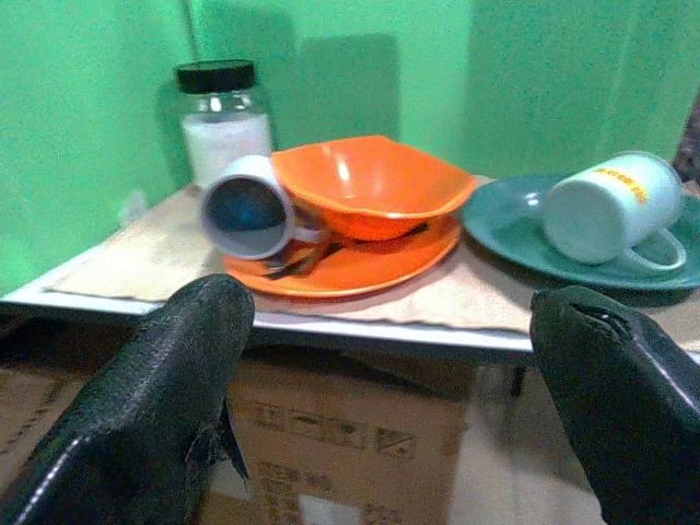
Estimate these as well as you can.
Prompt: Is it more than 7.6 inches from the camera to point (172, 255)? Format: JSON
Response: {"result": true}

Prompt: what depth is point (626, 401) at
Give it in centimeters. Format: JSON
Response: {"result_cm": 6.9}

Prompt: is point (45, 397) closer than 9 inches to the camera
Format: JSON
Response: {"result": false}

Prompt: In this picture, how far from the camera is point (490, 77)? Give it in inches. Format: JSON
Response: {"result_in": 20.3}

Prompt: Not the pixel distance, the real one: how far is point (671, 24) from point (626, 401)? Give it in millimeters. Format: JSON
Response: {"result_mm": 552}

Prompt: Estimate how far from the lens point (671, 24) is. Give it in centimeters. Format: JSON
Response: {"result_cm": 45.6}

